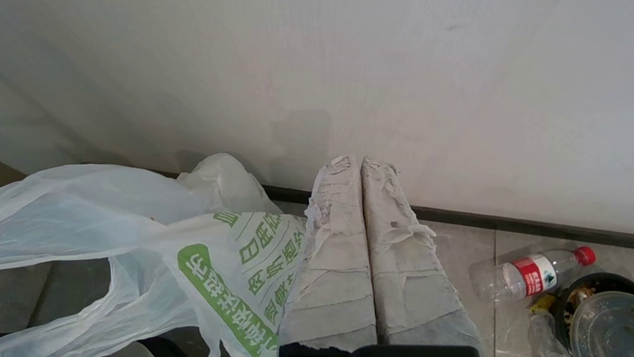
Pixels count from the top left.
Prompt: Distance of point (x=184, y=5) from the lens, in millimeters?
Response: 317

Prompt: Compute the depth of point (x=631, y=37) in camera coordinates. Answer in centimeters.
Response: 27.4

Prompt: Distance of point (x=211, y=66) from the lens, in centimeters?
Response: 38.9

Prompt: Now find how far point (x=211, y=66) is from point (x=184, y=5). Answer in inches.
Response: 3.0

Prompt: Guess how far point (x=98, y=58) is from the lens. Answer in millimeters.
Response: 406

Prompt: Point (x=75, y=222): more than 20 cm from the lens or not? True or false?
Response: true

